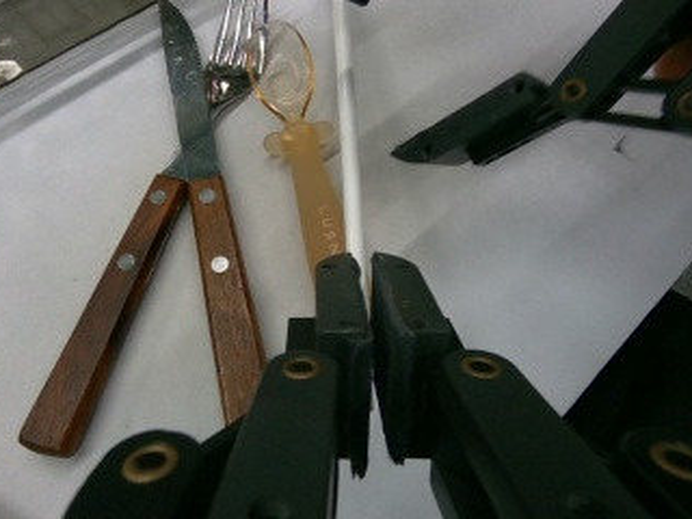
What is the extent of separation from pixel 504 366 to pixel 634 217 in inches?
5.62

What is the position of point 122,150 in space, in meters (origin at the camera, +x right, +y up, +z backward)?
(-0.091, 0.044, -0.186)

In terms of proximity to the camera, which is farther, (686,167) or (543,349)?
(686,167)

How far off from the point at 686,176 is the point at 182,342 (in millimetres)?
201

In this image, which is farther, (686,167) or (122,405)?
(686,167)

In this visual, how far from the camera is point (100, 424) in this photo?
14.1 cm

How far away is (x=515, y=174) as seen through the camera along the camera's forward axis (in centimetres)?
18.7

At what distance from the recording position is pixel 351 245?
15.5 cm

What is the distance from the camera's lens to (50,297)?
15.8 cm

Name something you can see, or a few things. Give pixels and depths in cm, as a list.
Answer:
- wooden-handled fork (234, 42): 20.9 cm
- wooden-handled knife (184, 98): 18.8 cm
- white chopstick (347, 141): 18.0 cm
- amber plastic spoon (303, 182): 16.7 cm

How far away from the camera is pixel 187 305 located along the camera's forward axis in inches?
6.23

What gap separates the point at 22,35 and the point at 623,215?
0.821ft

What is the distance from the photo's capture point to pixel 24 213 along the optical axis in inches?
6.77

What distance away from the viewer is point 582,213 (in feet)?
0.59

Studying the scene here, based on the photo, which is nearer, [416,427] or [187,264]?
[416,427]

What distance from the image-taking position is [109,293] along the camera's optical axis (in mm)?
149

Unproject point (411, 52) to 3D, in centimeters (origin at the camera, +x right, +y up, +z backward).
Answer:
(3.0, 9.4, -21.4)

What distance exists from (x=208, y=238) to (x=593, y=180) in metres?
0.15
